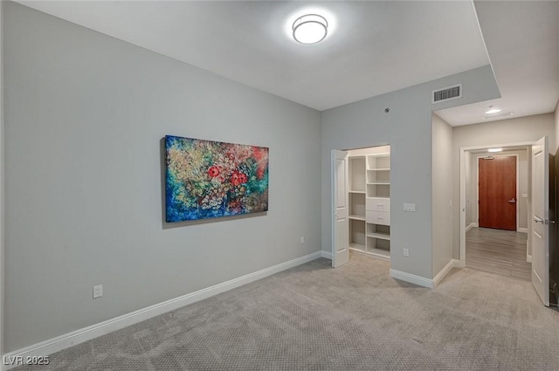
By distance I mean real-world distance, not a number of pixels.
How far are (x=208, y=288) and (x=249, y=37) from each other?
115 inches

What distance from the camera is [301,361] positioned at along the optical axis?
6.59ft

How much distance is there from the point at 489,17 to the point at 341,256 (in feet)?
12.1

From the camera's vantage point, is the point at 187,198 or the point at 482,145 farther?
the point at 482,145

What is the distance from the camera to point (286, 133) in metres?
4.16

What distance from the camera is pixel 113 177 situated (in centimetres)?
244

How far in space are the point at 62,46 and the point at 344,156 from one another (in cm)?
399

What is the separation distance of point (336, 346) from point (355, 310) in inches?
28.3

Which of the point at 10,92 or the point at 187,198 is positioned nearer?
the point at 10,92

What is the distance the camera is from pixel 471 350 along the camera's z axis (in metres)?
2.12

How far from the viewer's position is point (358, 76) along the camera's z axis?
127 inches

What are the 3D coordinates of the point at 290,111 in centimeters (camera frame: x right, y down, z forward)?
(19, -127, 424)

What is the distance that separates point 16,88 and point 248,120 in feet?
7.62

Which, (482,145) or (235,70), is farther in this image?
(482,145)

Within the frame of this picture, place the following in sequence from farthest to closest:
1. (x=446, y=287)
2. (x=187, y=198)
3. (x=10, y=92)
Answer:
(x=446, y=287)
(x=187, y=198)
(x=10, y=92)

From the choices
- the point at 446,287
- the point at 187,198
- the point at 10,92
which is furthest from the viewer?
the point at 446,287

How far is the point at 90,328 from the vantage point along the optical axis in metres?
2.30

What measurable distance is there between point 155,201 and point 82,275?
911mm

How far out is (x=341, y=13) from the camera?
6.63ft

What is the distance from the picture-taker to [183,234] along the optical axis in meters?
2.94

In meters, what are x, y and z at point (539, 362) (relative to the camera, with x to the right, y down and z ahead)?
(2.08, 1.42, 1.98)

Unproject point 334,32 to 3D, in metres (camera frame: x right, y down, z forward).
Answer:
(0.50, -1.41, 2.28)

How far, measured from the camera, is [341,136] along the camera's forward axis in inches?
177
